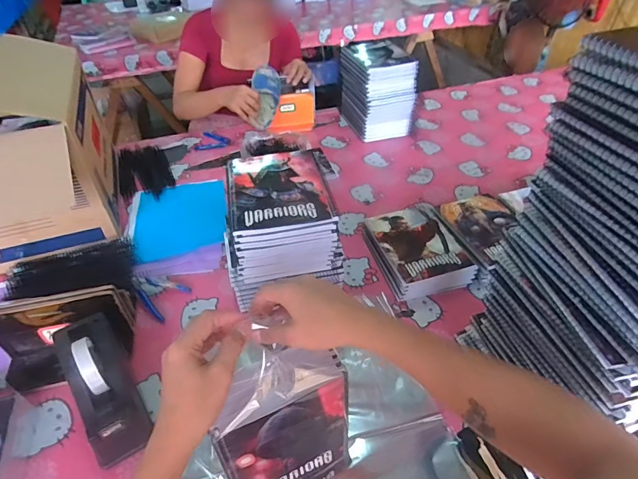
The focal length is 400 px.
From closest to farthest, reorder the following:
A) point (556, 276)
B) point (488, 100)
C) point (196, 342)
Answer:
point (196, 342), point (556, 276), point (488, 100)

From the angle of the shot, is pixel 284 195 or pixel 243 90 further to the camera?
pixel 243 90

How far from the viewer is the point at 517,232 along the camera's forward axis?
1.580 feet

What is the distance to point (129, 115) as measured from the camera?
2.410m

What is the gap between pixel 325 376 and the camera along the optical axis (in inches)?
17.73

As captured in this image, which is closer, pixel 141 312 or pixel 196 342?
pixel 196 342

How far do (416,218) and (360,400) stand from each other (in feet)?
1.355

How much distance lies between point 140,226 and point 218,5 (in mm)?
781

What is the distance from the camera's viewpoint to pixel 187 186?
43.46 inches

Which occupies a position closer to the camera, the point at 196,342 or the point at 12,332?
the point at 196,342

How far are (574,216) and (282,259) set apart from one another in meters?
0.415

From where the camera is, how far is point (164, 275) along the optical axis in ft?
2.699

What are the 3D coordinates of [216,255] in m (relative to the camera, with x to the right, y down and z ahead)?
(-0.223, 0.035, 0.876)

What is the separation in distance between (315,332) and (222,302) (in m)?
0.441

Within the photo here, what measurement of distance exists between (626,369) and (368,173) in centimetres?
83.9

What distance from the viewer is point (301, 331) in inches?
15.80

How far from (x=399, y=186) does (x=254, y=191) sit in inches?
21.17

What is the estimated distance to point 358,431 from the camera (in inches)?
24.33

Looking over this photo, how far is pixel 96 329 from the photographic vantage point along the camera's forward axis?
63.9 centimetres

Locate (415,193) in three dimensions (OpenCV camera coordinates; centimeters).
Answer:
(25.3, -12.1, 105.6)

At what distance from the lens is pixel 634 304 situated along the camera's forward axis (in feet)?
1.140

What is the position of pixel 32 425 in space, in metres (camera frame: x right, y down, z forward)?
(-0.433, 0.281, 0.609)

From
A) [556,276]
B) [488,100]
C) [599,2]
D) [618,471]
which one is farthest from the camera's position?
[599,2]
